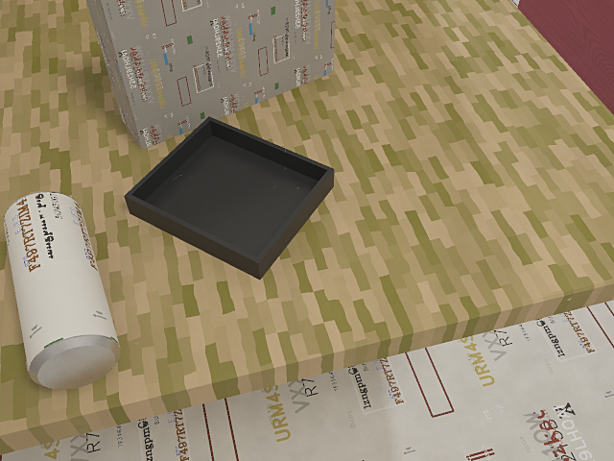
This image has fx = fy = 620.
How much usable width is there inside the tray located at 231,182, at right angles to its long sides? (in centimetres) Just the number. 10.0
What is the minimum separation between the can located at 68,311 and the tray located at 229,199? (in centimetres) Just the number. 3.2
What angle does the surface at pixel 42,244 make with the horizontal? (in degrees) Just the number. 1
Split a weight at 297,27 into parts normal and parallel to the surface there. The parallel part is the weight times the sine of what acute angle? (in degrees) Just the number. 90
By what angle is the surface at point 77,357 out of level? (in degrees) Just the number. 90
